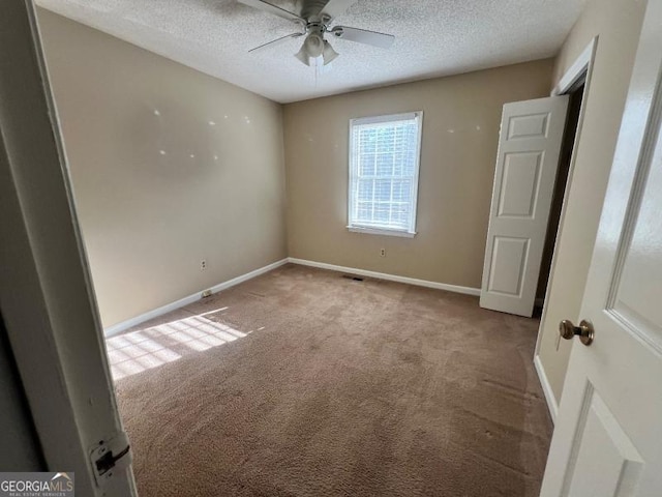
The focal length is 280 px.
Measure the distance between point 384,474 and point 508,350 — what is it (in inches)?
60.7

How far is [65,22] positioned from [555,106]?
3830 millimetres

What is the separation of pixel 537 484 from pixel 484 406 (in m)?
0.45

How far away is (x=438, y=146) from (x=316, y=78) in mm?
1580

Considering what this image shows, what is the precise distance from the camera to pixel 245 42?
2316mm

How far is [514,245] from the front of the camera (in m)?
2.71

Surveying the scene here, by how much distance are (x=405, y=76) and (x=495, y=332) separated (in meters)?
2.79

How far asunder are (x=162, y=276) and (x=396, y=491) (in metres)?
2.68

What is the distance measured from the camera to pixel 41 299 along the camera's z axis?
1.10ft

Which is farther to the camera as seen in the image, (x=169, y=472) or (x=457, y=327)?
(x=457, y=327)

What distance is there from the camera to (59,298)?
0.35m

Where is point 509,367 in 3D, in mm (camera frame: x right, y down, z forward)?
(1326, 880, 2055)

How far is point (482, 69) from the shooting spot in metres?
2.84

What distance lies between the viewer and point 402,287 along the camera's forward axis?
3.59 metres

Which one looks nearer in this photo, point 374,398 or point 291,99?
point 374,398

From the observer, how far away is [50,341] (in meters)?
0.34

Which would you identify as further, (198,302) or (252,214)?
(252,214)

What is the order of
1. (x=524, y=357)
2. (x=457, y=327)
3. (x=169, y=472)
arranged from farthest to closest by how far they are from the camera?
(x=457, y=327) > (x=524, y=357) > (x=169, y=472)

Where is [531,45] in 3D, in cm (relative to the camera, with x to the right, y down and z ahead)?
(170, -173, 235)

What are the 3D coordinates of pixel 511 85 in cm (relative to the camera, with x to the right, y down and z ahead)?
(180, -163, 276)

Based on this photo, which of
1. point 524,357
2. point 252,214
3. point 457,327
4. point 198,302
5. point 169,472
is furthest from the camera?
point 252,214

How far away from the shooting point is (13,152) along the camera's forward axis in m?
0.31

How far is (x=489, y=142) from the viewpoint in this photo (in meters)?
2.94
